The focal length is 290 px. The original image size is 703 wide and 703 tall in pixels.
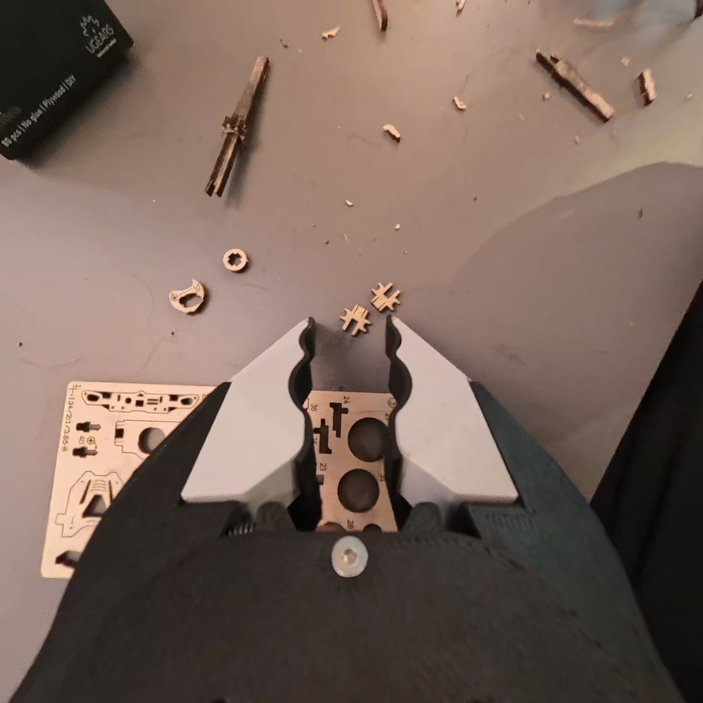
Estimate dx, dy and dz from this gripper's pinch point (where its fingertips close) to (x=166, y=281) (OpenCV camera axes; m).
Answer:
(-0.099, -0.022, 0.005)

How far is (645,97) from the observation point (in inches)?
6.61

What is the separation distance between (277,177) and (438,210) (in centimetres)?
9.1

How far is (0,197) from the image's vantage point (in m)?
0.161

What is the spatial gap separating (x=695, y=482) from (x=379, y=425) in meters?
0.171

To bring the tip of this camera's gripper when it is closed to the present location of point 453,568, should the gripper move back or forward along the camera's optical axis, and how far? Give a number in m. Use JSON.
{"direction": "back", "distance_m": 0.104}

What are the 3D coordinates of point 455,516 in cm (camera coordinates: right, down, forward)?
(2.2, 3.5, 6.3)

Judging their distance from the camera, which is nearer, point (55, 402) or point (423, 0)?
point (55, 402)

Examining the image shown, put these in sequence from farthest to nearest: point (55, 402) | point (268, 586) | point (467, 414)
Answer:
point (55, 402), point (467, 414), point (268, 586)

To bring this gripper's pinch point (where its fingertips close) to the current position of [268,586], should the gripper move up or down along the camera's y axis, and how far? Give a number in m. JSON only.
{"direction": "down", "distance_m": 0.052}

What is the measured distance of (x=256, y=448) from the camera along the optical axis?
2.83 inches

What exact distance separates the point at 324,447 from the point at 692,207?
23.9cm

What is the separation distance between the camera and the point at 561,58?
0.566 ft

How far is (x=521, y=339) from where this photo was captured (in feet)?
0.508

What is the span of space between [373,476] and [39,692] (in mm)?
120

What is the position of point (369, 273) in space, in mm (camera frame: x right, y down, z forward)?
(10, -42, 158)

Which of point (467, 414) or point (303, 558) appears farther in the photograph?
point (467, 414)

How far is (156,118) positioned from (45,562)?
9.27 inches

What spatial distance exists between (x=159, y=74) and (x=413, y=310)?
0.200 m

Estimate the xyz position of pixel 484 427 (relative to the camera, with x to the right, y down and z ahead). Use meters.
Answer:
(0.035, 0.020, 0.077)

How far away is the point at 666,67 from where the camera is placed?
6.78 inches

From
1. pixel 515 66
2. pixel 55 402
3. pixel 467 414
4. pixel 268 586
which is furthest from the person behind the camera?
pixel 515 66

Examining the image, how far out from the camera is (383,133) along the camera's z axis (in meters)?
0.167

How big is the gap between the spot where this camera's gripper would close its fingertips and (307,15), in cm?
18.7

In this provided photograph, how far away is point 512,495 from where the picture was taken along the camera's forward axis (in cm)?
6.2

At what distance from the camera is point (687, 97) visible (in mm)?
169

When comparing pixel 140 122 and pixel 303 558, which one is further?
pixel 140 122
